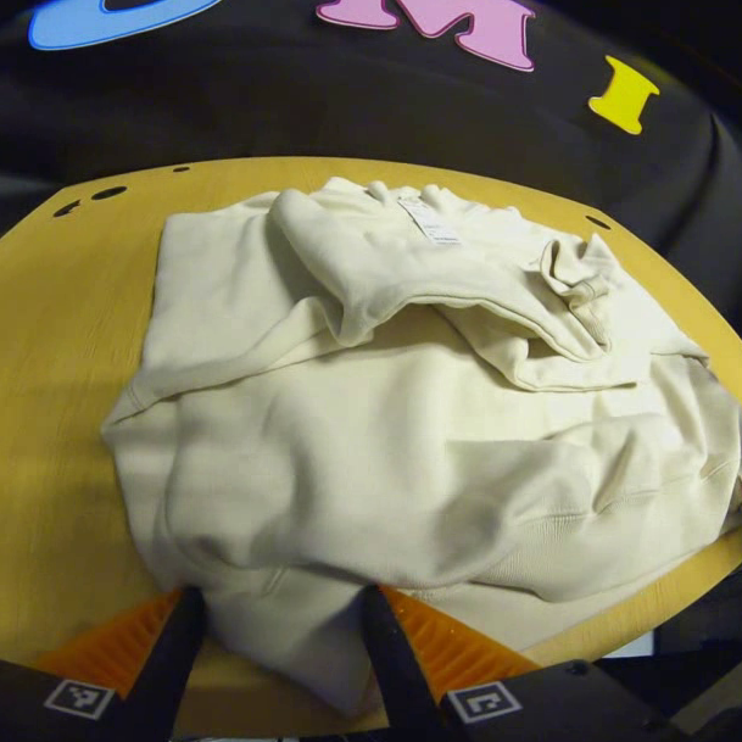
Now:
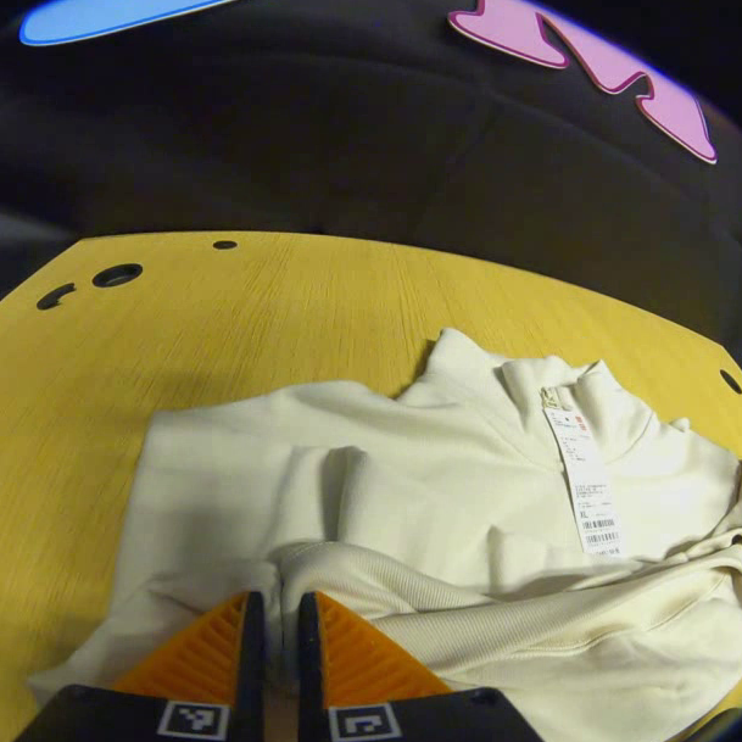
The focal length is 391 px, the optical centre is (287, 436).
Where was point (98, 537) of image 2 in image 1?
[151, 264]
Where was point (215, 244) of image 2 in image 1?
[173, 170]
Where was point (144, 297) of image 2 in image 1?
[137, 198]
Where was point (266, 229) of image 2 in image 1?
[209, 159]
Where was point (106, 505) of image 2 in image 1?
[153, 255]
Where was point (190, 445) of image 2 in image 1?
[197, 223]
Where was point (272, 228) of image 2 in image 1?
[213, 157]
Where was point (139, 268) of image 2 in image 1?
[125, 189]
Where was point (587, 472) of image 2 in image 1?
[430, 224]
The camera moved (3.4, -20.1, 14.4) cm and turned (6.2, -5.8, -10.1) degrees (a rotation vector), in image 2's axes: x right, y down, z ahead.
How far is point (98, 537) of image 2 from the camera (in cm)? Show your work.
Same point in image 1: (151, 264)
Lens distortion: too large to triangulate
Depth by eye ≈ 16.5 cm
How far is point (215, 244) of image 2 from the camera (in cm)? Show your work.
Same point in image 1: (173, 170)
Lens distortion: too large to triangulate
Depth by eye ≈ 39.9 cm
